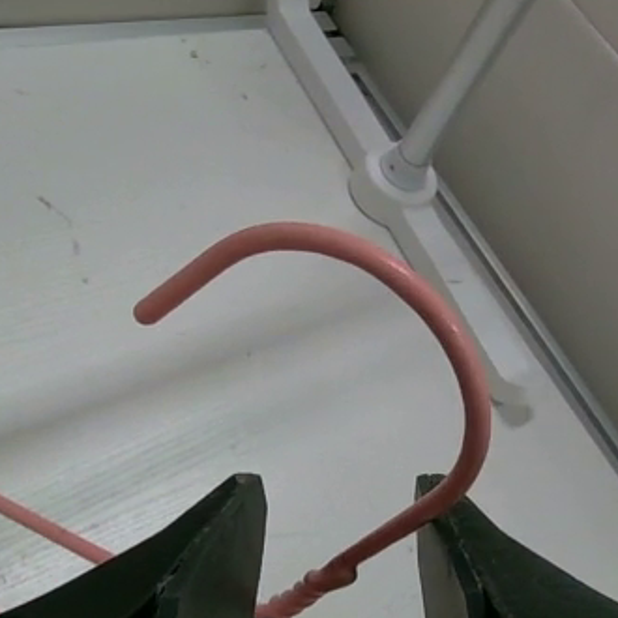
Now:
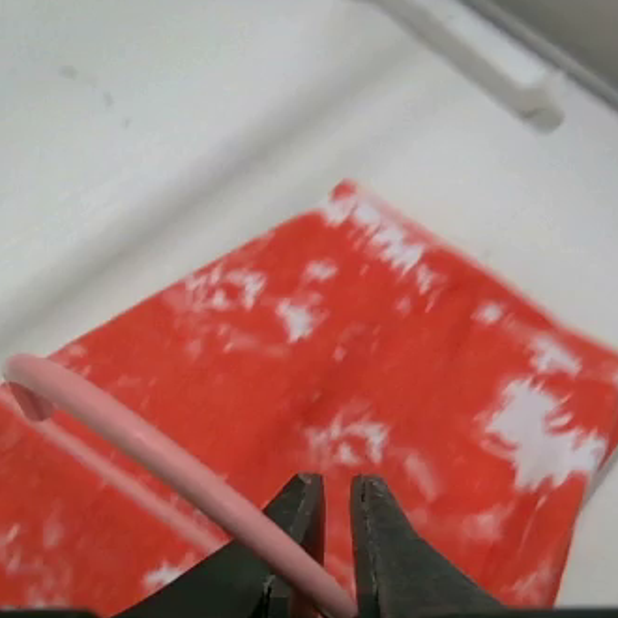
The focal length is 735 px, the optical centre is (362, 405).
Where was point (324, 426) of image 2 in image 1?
out of view
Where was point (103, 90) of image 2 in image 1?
[76, 235]
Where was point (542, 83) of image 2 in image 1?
[525, 378]
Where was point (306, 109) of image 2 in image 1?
[281, 326]
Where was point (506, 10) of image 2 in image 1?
[515, 277]
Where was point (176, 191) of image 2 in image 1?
[107, 376]
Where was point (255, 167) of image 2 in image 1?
[203, 375]
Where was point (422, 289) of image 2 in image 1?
hidden
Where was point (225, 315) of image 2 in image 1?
hidden
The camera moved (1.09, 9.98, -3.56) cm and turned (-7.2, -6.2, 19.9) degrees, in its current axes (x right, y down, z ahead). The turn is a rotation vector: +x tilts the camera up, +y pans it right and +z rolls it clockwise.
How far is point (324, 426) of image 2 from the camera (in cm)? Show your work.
Same point in image 1: out of view, so can't triangulate
Estimated depth ≈ 33.6 cm
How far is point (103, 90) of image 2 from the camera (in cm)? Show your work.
Same point in image 1: (76, 235)
Lens distortion: small
Without the rotation = (76, 235) rotated by (7.2, 6.2, -19.9) degrees = (101, 240)
Shift in y = 240 − 90 = 150 px
Pixels from centre = 240 − 405 = -165 px
Depth = (focal length × move down − pixels from centre × move ahead) / shift = (735 × 9.98 − (-165) × (-3.56)) / 150 = (7335.3 − 587.4) / 150 = 6747.9 / 150 = 45.0 cm
